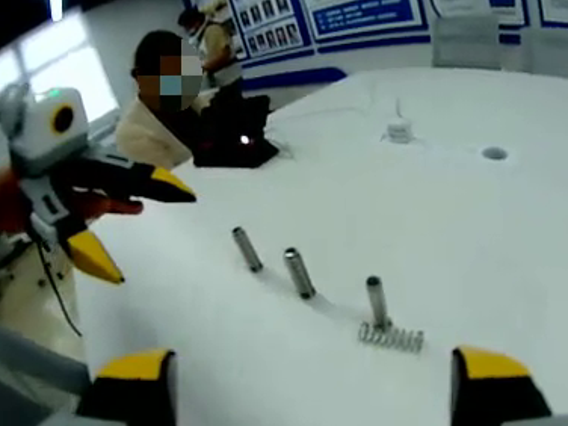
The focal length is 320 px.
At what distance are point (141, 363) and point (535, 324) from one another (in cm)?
26.5

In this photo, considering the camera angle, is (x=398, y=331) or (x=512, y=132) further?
(x=512, y=132)

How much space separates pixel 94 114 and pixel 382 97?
4.156 m

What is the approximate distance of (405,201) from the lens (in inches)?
14.76

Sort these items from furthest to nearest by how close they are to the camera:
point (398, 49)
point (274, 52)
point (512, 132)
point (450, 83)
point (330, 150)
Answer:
point (274, 52)
point (398, 49)
point (450, 83)
point (330, 150)
point (512, 132)

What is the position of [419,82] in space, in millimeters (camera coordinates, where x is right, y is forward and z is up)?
(390, 813, 385)

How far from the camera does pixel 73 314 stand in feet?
5.823

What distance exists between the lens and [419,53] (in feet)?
6.468

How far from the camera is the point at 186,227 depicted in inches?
19.94

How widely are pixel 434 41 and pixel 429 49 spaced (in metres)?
0.334

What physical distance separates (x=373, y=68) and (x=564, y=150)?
2.333m

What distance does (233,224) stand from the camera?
46.6 cm

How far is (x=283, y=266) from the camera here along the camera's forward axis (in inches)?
13.85

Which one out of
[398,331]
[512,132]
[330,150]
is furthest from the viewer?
[330,150]

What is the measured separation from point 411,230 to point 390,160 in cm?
17.8

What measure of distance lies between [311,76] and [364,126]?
2.625 metres

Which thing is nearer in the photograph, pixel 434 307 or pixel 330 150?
pixel 434 307

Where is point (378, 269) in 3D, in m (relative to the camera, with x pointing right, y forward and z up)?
(0.092, 0.300, -0.056)

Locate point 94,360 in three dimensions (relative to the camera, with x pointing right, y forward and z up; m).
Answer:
(-0.236, 0.308, -0.179)

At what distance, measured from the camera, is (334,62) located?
8.670 feet

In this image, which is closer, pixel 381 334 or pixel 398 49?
pixel 381 334

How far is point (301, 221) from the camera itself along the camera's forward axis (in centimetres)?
41.3

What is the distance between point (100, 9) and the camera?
3165 millimetres
